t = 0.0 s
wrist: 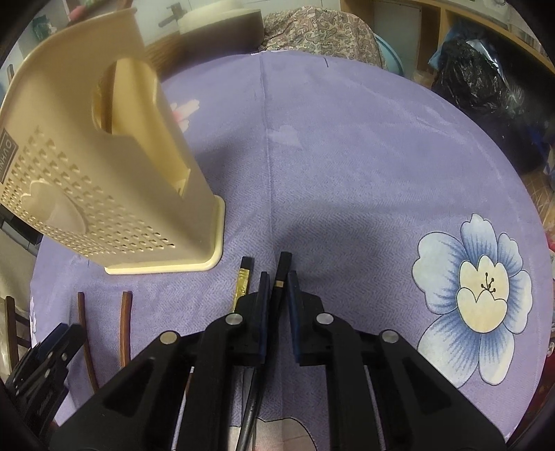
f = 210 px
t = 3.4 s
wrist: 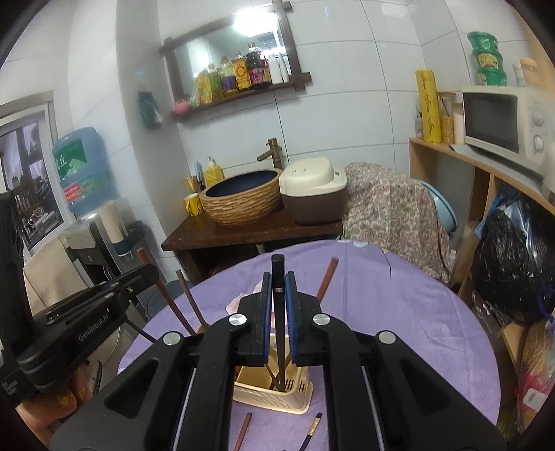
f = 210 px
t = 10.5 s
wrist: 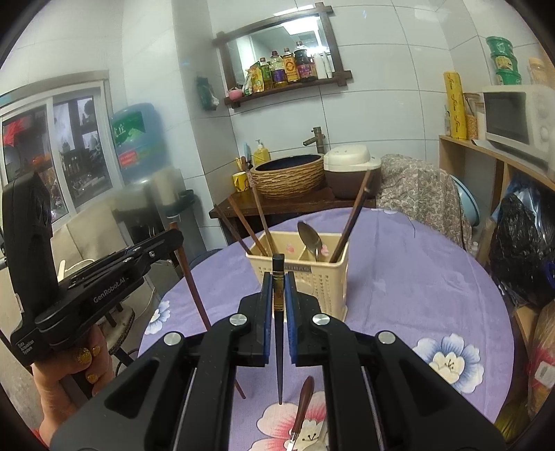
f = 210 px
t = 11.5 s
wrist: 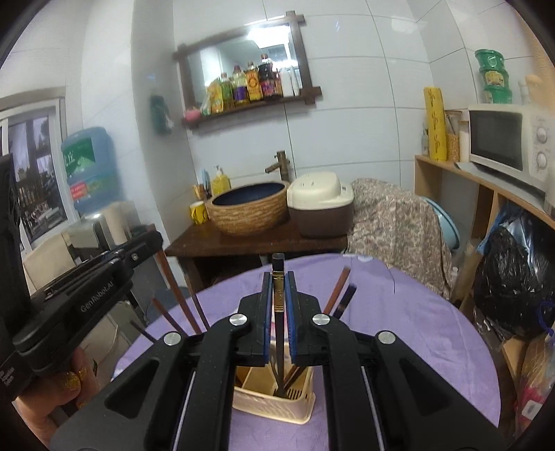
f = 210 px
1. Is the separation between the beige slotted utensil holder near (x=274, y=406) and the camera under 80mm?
nope
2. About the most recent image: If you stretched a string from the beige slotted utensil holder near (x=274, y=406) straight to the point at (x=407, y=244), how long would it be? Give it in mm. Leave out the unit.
722
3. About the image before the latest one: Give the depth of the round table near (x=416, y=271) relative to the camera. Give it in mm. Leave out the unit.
379
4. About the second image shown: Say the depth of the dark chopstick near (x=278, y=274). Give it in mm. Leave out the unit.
128
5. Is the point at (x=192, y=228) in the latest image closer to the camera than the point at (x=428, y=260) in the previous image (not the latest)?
nope
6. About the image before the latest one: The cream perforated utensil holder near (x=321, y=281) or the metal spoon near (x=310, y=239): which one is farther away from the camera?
metal spoon
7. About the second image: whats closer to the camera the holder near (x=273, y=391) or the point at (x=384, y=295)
holder near (x=273, y=391)
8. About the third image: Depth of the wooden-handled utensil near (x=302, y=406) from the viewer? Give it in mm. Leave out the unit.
209
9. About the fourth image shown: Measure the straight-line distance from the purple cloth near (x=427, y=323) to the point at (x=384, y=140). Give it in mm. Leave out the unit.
962
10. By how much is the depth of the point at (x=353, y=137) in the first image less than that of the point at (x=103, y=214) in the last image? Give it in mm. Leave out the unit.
497
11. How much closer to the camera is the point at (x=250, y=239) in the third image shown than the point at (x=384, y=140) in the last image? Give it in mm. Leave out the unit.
308
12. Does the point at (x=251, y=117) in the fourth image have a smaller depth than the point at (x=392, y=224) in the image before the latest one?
nope
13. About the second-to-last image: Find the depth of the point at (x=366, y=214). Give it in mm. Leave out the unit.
626
